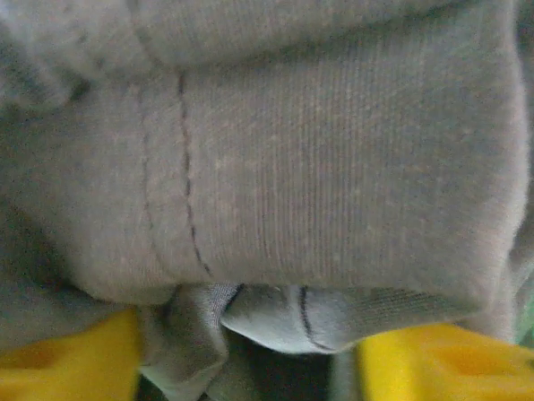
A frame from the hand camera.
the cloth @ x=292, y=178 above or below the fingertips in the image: above
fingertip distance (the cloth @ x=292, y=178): 1.9 inches
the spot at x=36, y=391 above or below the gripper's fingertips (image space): below
